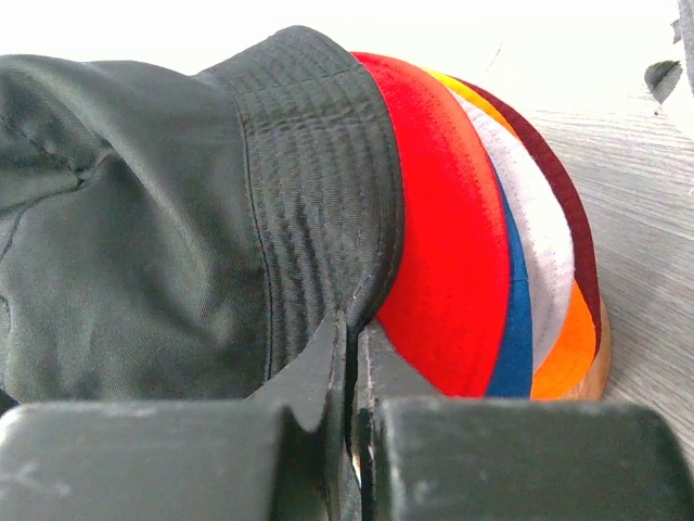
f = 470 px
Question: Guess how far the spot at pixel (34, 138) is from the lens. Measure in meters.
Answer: 0.170 meters

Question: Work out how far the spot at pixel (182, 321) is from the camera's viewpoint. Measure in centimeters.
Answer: 15.2 centimeters

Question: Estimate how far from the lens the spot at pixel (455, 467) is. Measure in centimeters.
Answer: 3.1 centimeters

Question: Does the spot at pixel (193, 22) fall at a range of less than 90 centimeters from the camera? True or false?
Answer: true

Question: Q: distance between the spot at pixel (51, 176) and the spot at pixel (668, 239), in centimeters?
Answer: 30.4 centimeters

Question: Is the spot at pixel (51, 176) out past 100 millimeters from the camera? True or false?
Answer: true

